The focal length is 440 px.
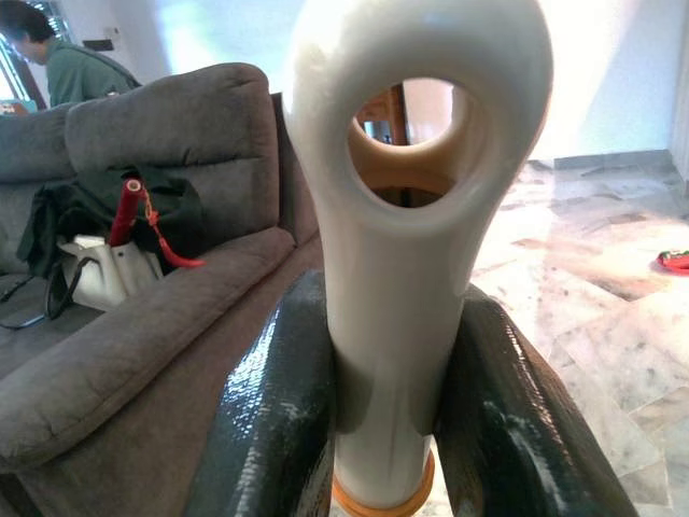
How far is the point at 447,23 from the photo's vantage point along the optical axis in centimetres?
11.5

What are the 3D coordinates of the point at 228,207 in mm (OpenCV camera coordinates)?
(-267, -106, 996)

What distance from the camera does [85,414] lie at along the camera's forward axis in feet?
2.04

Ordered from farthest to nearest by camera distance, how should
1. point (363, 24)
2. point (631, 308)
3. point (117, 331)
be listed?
point (631, 308) → point (117, 331) → point (363, 24)

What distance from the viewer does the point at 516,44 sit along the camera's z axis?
11.9 centimetres

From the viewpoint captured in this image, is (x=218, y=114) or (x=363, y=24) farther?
(x=218, y=114)

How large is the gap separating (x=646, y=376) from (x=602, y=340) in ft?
0.52

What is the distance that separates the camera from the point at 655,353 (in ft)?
3.74

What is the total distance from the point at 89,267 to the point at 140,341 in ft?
1.03

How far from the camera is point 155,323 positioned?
794 millimetres

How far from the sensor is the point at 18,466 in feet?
1.92

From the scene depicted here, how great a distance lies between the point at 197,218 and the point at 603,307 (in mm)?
1216

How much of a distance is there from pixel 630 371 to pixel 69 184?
1422mm

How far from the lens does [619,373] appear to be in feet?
3.63

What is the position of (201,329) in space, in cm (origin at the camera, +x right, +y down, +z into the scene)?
(-27.2, 14.0, 82.5)

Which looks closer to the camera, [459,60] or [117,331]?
[459,60]

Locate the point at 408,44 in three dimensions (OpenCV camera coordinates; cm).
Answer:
(1.7, -5.7, 11.9)

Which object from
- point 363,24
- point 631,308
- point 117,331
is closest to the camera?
point 363,24

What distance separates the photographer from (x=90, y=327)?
0.80 metres

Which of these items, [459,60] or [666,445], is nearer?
[459,60]

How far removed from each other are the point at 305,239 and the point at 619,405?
84.6cm

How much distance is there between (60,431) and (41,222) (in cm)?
61.7

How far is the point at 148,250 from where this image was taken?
0.97 meters
